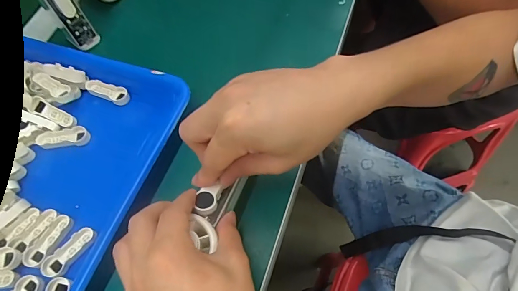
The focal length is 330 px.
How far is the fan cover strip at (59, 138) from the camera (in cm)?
34.1
